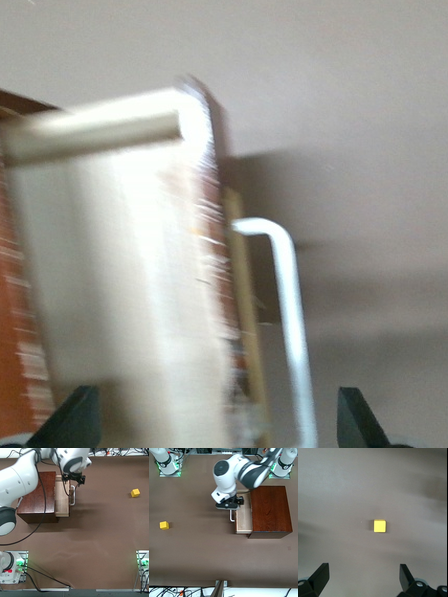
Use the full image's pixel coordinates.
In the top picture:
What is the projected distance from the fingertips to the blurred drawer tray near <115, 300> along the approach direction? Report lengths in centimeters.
14
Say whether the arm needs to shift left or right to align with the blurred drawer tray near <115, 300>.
left
